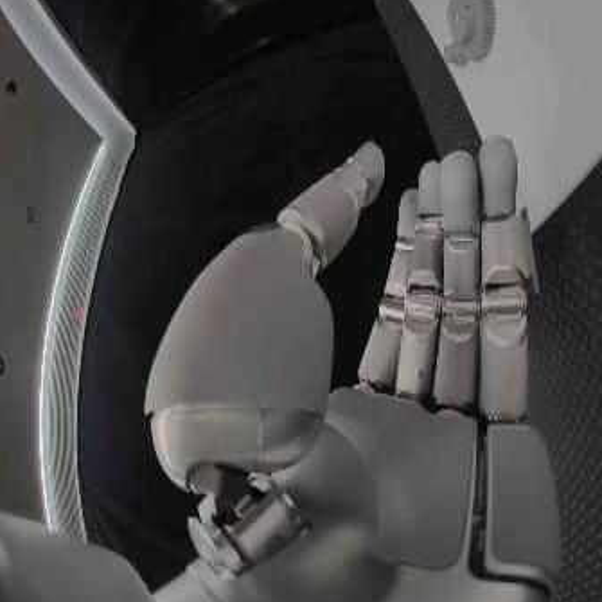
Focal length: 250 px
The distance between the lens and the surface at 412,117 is 75 cm.
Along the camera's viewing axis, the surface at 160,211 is 113 cm out.
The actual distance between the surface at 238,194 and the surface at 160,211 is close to 51 cm.
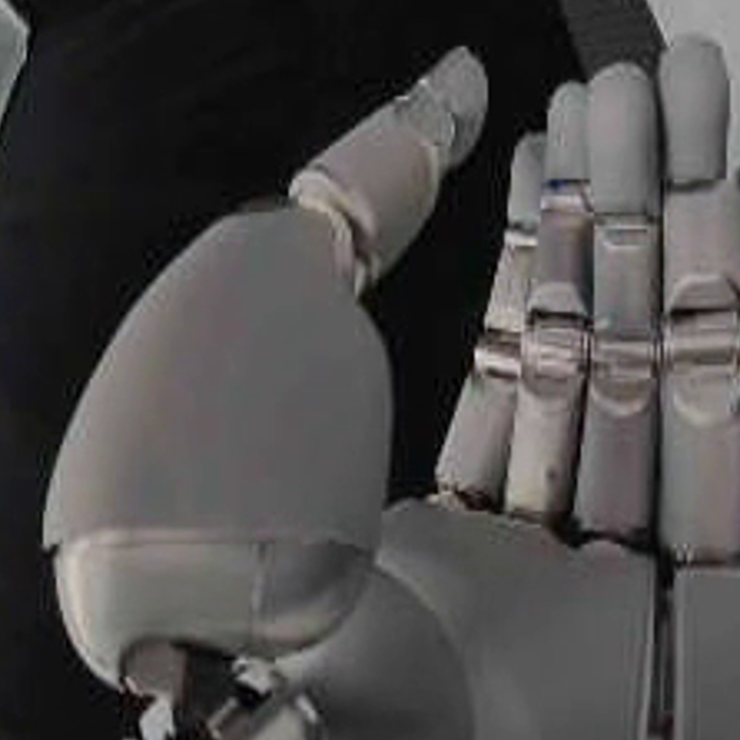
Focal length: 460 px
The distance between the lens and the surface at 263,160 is 87 cm.
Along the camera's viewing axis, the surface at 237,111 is 92 cm out.
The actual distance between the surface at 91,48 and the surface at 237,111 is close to 73 cm.
